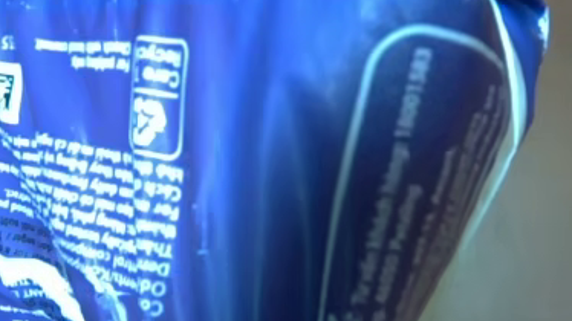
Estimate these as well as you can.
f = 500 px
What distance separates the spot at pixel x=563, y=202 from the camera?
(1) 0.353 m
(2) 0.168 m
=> (1)
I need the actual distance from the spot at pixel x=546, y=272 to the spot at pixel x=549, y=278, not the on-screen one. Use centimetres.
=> 0.4 cm
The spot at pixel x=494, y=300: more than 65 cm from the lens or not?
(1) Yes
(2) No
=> (2)
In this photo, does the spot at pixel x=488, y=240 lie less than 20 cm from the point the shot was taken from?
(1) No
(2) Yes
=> (1)
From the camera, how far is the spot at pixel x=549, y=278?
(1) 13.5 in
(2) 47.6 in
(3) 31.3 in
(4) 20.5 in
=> (1)
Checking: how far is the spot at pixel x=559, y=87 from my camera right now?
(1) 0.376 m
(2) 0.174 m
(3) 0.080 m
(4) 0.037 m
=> (1)
